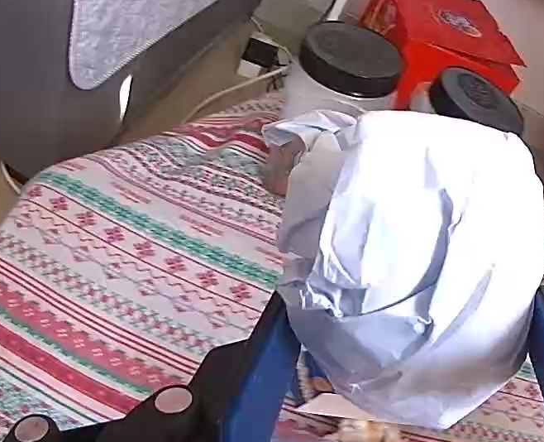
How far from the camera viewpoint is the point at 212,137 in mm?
552

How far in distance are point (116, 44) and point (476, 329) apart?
590 millimetres

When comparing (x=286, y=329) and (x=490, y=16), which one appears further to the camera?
(x=490, y=16)

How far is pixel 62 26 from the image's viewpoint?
479mm

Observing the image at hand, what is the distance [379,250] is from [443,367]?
0.108ft

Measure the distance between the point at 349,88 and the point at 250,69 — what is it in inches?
27.80

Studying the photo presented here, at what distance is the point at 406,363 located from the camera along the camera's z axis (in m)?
0.107

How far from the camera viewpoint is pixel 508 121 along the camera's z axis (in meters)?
0.401

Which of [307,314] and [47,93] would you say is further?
[47,93]

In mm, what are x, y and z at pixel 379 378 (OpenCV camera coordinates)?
(23, 37, 112)

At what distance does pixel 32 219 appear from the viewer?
0.389m

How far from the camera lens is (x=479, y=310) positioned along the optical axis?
9.7 centimetres

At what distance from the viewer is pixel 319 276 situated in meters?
0.104

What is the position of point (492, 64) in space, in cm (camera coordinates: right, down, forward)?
(40.5, -29.6, 85.7)

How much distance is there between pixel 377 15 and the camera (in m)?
0.991

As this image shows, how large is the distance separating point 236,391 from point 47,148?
622 mm

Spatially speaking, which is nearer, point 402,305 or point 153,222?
point 402,305

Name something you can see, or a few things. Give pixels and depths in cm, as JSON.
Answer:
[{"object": "striped patterned tablecloth", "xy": [111, 273], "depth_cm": 38.4}]
